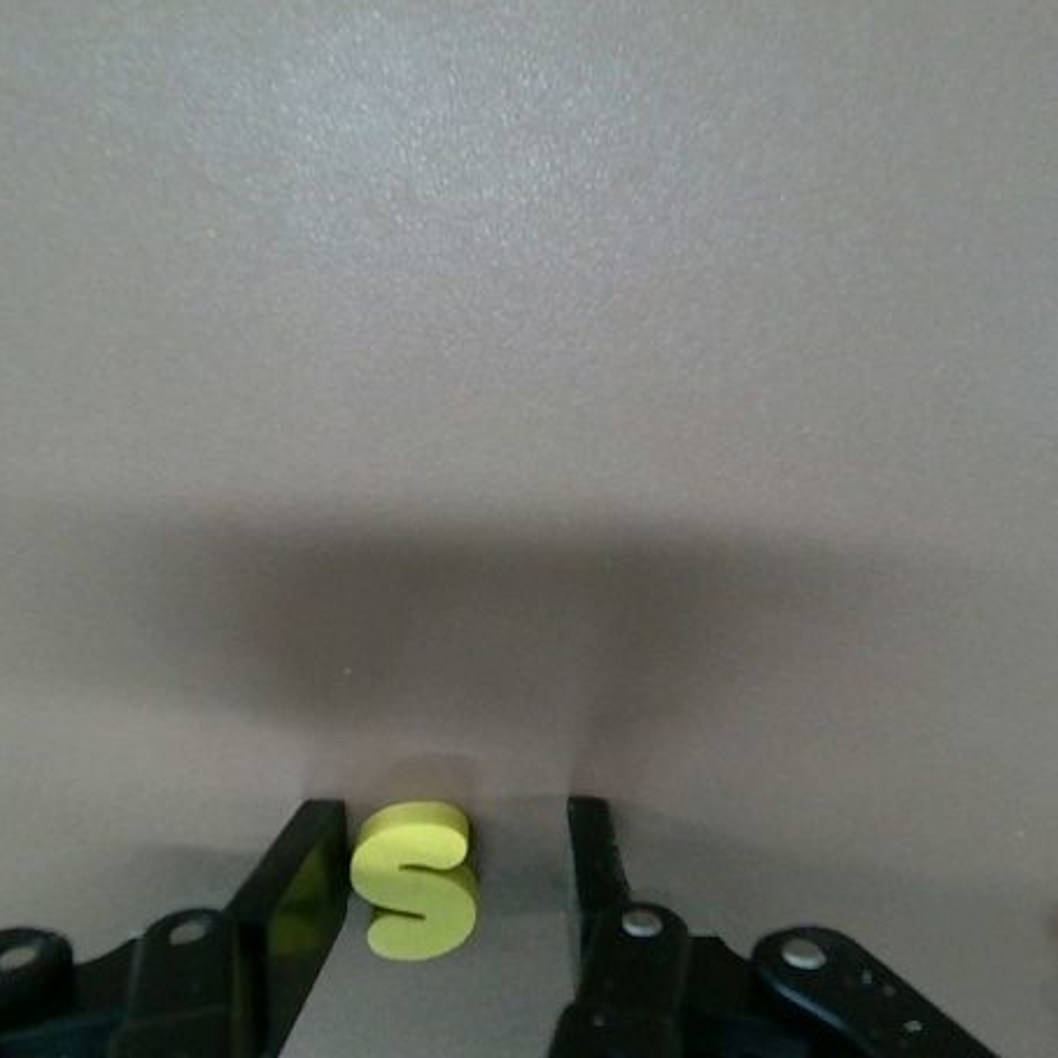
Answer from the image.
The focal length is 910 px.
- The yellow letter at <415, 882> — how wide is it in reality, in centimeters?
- About 1.9 centimeters across.
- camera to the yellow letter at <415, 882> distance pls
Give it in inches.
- The depth is 5.8 inches.
